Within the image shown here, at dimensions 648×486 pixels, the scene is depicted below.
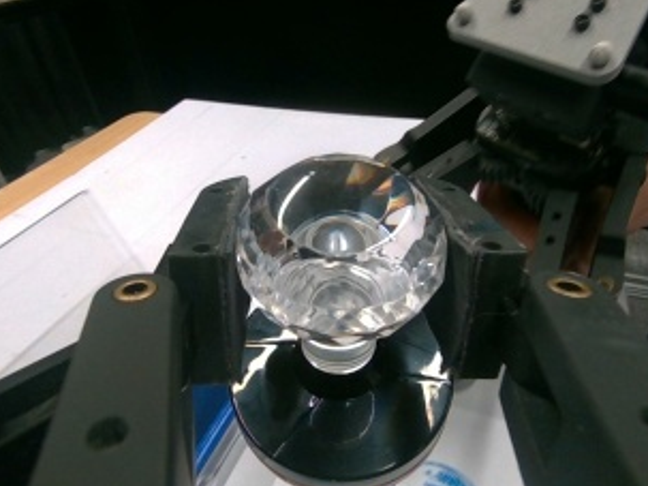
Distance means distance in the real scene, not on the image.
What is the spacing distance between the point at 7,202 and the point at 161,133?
0.176 meters

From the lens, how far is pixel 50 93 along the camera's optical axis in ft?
6.608

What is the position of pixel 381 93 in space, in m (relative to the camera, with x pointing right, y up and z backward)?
(0.120, 0.313, -0.980)

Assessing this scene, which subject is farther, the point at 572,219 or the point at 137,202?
the point at 137,202

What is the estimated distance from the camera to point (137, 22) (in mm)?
1271

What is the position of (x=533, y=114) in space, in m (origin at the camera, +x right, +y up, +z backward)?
(0.071, 0.044, -0.161)

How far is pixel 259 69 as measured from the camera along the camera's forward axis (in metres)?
1.133

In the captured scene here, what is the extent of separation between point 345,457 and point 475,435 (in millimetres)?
156

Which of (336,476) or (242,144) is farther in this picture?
(242,144)

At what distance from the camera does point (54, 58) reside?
2.017m

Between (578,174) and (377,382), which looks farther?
(578,174)

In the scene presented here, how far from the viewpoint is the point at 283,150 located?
18.91 inches

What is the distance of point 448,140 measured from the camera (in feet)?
0.683

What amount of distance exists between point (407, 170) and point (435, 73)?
77.0 centimetres

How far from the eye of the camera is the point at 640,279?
3.993 ft

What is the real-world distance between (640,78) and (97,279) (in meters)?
0.260

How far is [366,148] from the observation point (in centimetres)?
47.0

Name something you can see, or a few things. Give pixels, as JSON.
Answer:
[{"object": "clear crystal stamp", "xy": [341, 251]}]
